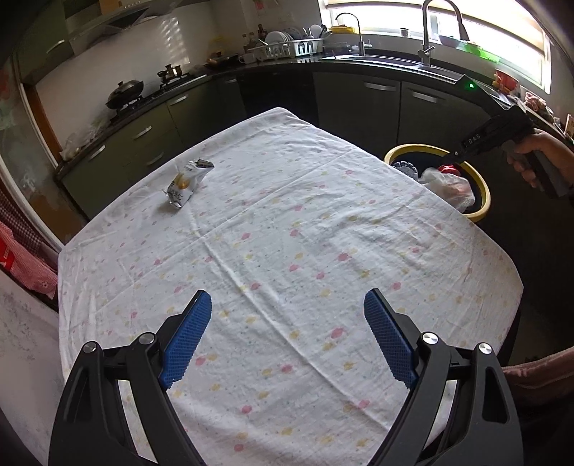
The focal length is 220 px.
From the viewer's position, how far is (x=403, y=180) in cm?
26.5

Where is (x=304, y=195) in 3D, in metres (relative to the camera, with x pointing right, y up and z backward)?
(0.024, 0.052, -0.274)

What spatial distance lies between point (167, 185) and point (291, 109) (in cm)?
88.4

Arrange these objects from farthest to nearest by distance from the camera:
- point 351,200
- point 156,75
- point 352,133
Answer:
1. point 156,75
2. point 352,133
3. point 351,200

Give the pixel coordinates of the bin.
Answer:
(481, 212)

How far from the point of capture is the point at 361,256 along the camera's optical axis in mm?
205

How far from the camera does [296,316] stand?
179mm

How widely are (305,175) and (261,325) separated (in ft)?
0.682

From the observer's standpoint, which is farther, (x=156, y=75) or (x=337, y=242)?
(x=156, y=75)

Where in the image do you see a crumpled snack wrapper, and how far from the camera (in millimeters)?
(184, 182), 302 millimeters

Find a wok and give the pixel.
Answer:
(125, 95)

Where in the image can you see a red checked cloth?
[25,251]

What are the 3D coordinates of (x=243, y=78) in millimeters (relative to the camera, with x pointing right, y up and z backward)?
(-244, 928, -1036)

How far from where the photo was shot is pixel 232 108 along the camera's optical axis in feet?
4.391

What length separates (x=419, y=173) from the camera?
1.361ft

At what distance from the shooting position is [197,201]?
30.8cm

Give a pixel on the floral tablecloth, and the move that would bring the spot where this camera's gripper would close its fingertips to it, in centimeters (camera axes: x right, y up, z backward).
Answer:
[287, 233], offset (0.3, 3.8, -10.9)

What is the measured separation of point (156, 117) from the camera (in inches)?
43.19

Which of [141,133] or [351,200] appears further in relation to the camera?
[141,133]

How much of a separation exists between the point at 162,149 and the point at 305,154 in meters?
1.333

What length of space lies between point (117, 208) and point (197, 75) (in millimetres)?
1548

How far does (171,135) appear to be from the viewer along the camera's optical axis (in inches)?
48.75
